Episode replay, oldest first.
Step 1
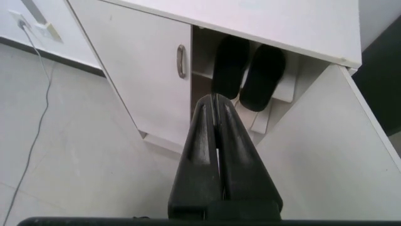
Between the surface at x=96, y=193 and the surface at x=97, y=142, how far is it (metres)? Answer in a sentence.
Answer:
A straight line from the surface at x=97, y=142 to the surface at x=96, y=193 would be 0.31 meters long.
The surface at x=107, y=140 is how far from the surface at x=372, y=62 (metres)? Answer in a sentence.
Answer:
As the crow flies, the surface at x=372, y=62 to the surface at x=107, y=140 is 1.32 meters.
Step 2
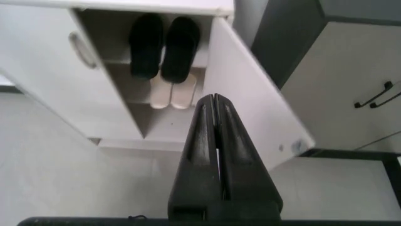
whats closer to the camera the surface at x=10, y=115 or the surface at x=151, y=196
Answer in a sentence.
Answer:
Of the surface at x=10, y=115 and the surface at x=151, y=196, the camera is closer to the surface at x=151, y=196.
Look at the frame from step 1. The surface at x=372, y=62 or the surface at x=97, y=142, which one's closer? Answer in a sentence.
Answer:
The surface at x=97, y=142 and the surface at x=372, y=62 differ in depth, and the closer of them is the surface at x=372, y=62.
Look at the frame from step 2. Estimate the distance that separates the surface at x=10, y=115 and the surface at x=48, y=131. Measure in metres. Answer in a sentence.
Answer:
The segment joining the surface at x=10, y=115 and the surface at x=48, y=131 has a length of 0.28 meters.
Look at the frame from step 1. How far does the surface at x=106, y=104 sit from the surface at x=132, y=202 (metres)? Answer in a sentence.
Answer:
The surface at x=132, y=202 and the surface at x=106, y=104 are 0.66 meters apart.
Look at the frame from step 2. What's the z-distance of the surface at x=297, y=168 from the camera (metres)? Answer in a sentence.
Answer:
Measured from the camera, the surface at x=297, y=168 is 1.18 meters away.
